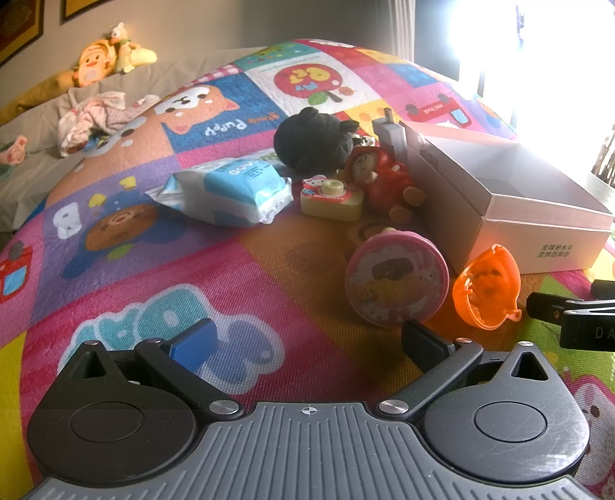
From where this photo was taken, how far away is pixel (143, 52)? Answer: 92.3 centimeters.
From where this photo was taken, how far away is pixel (509, 58)? Answer: 184.7 centimeters.
From where this photo was taken, how far away is pixel (380, 326)? Answer: 15.7 centimeters.
